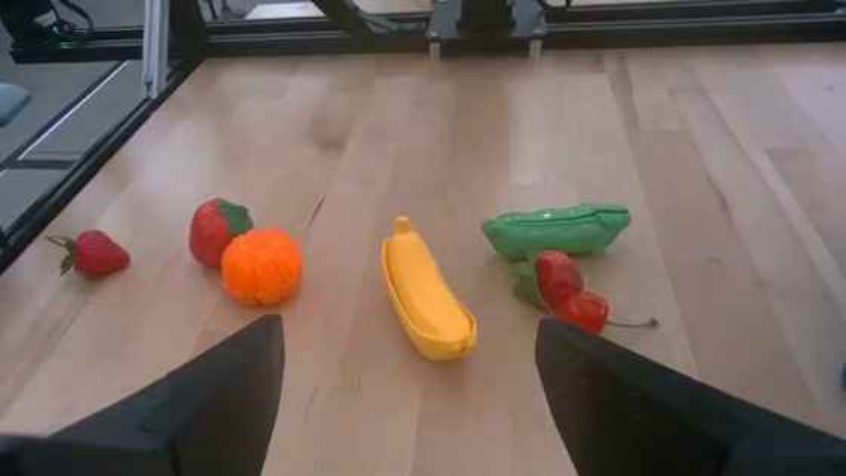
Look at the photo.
(1) If a laser pointer held at the green pea pod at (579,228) put its dot on the red fruit at (219,221), in which direction across the image was it shining, left or right?
Solution: left
(2) To check whether a tray fits between them, you run a ruler from the green pea pod toward the red fruit at (219,221). Which way in the picture does it point, right or left?
Solution: left
